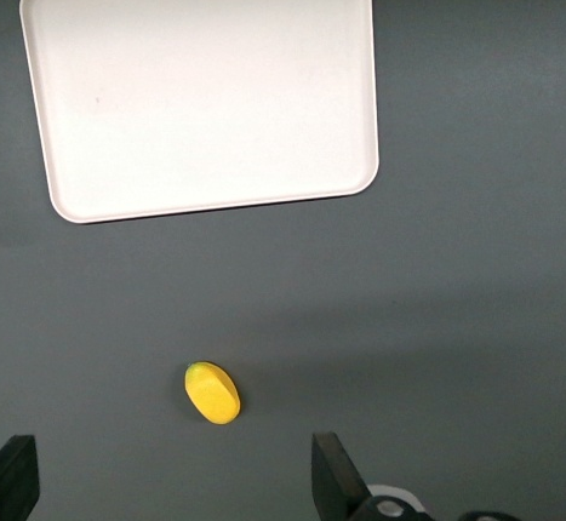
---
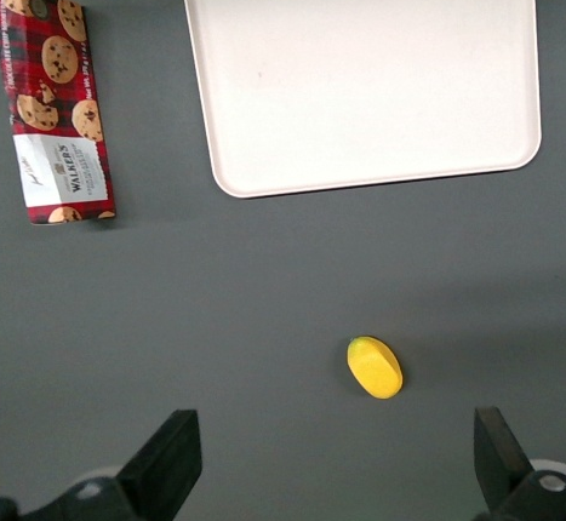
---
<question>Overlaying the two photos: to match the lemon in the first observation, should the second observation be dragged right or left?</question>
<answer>left</answer>
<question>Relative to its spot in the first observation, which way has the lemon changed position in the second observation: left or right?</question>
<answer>right</answer>
